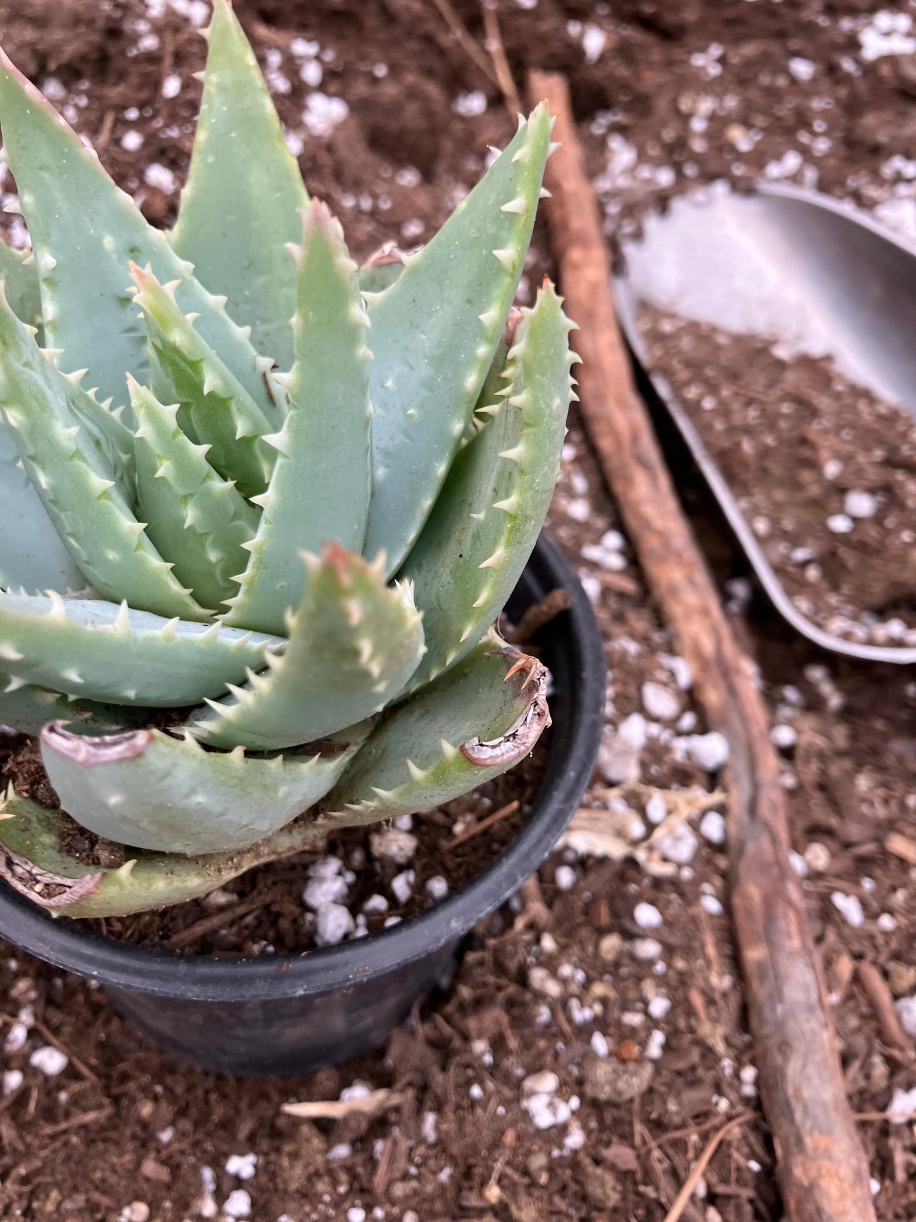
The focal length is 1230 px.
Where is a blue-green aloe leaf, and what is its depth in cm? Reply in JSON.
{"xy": [446, 338], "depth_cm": 21.6}
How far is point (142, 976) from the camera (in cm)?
21.7
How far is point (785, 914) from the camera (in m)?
0.30
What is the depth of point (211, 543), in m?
0.21
